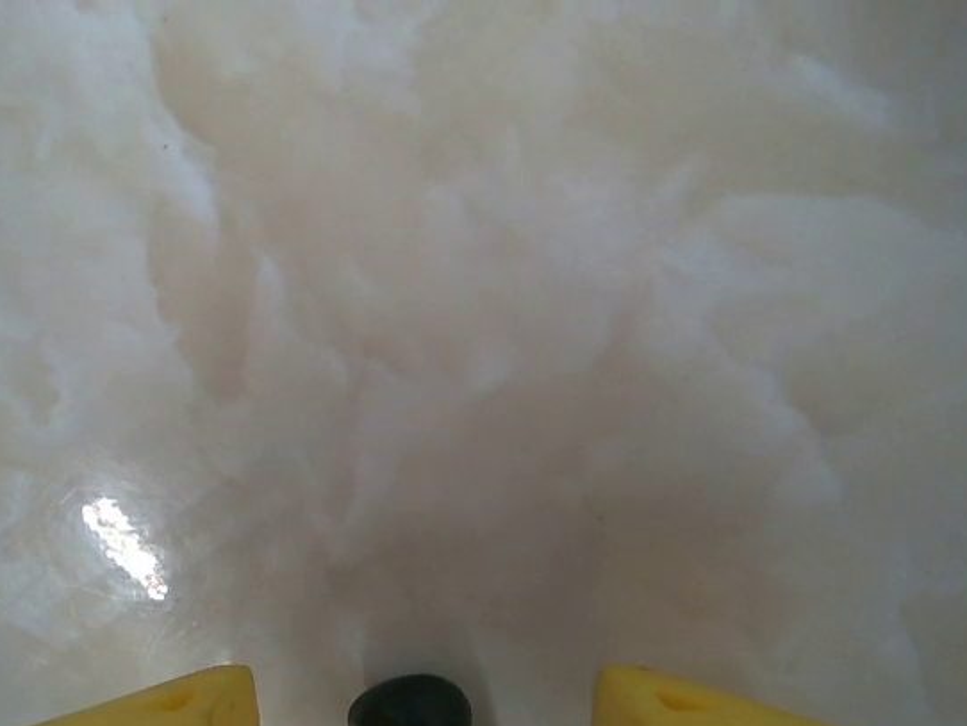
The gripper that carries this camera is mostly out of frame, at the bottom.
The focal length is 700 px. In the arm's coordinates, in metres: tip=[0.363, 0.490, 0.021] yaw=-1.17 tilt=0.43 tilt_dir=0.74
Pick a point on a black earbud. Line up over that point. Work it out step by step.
Black earbud: pixel (411, 723)
Where the gripper would land: (426, 700)
Offset right in the picture ≈ -0.002 m
Offset up in the picture ≈ -0.001 m
Picture right, in the arm's axes = (cos(yaw), sin(yaw)) = (cos(-1.17), sin(-1.17)) = (0.390, -0.921)
Picture up, in the arm's axes = (-sin(yaw), cos(yaw)) = (0.921, 0.390)
Move = offset right * picture right + offset up * picture up = -0.002 * (0.390, -0.921) + (-0.001) * (0.921, 0.390) = (-0.002, 0.001) m
Goal = tip + move = (0.363, 0.490) + (-0.002, 0.001) = (0.361, 0.491) m
Length of the move = sqrt((-0.002)^2 + 0.001^2) = 0.002 m
Already lined up (within 0.02 m)? 0.002 < 0.02, so yes
